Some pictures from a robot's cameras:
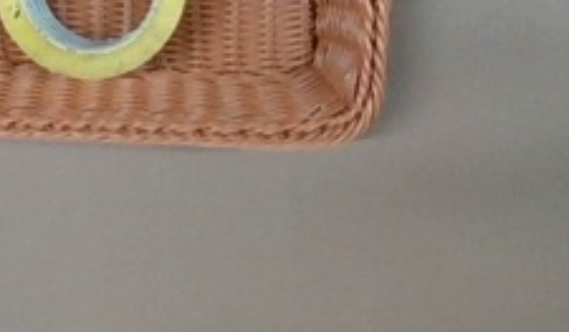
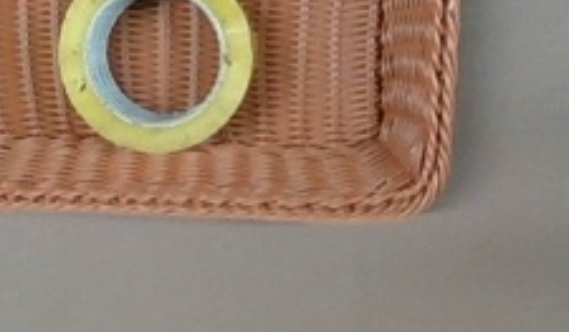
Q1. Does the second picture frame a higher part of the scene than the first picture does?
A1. yes

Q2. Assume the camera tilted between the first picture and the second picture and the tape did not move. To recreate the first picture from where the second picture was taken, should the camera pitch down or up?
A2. down

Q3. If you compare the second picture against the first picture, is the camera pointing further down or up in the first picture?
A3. down

